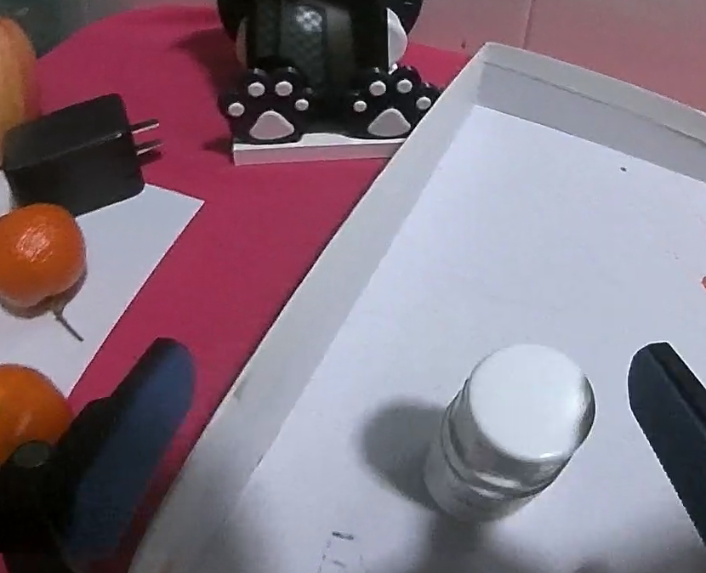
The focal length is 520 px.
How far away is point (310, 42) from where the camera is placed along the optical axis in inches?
9.27

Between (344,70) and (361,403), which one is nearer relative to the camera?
(361,403)

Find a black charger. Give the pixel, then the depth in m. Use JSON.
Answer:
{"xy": [78, 153], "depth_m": 0.204}

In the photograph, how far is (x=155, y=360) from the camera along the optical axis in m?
0.10

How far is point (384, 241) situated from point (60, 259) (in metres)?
0.13

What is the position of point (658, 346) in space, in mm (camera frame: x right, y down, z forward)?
(64, 15, 98)

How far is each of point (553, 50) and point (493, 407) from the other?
0.30 metres

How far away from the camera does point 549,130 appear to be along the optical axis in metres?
0.28

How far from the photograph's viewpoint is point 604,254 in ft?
0.73

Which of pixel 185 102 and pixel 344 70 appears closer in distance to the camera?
pixel 344 70

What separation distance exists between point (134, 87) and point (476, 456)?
11.74 inches

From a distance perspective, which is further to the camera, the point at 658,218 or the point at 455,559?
the point at 658,218

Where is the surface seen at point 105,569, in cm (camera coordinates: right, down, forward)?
(-7.8, 9.1, 13.4)

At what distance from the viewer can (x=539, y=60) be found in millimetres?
259

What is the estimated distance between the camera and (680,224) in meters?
0.23

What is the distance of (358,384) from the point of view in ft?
0.59

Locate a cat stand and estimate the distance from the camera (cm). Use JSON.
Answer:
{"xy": [321, 7], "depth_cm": 23.3}

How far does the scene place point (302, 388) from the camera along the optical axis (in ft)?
0.58

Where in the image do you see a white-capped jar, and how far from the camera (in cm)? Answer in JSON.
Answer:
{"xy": [516, 432], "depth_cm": 10.8}

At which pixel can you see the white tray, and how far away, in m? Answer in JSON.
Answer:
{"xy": [333, 245], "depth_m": 0.168}

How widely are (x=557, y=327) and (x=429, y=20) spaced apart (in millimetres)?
241
